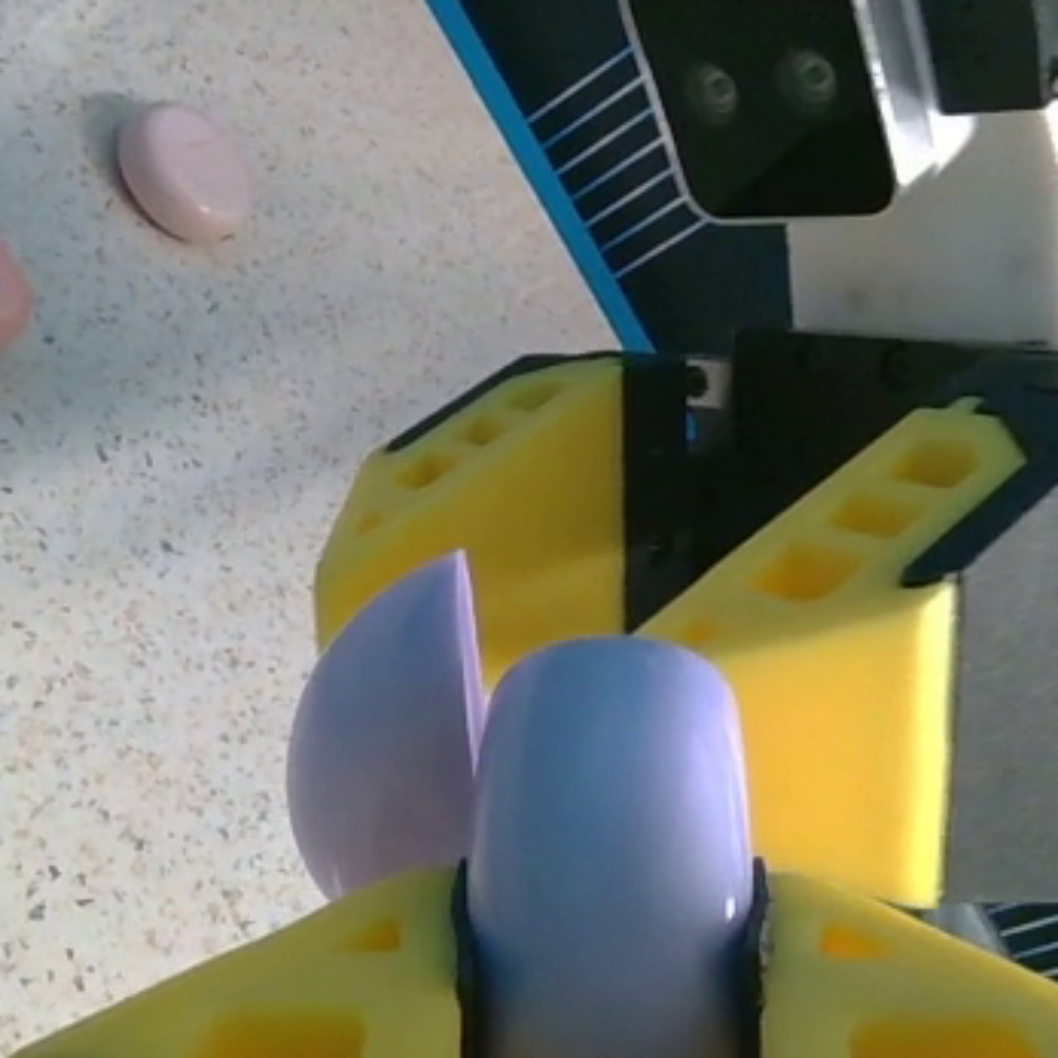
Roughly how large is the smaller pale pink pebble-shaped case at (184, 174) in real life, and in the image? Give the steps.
True size ≈ 4.8 cm
Edges: (150, 106), (217, 239)
Size in the image = √((217 - 150)² + (239 - 106)²) = 149 px
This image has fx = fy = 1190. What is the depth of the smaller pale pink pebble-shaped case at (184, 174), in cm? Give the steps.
Depth = focal length · true size / size in the image = 1190 · 4.8 / 149 = 38.3 cm
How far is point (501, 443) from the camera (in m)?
0.175
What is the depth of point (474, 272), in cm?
57.6
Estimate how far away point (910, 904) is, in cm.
12.0
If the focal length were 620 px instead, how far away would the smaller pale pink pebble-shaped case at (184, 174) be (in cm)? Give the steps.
Depth = focal length · true size / size in the image = 620 · 4.8 / 149 = 20.0 cm
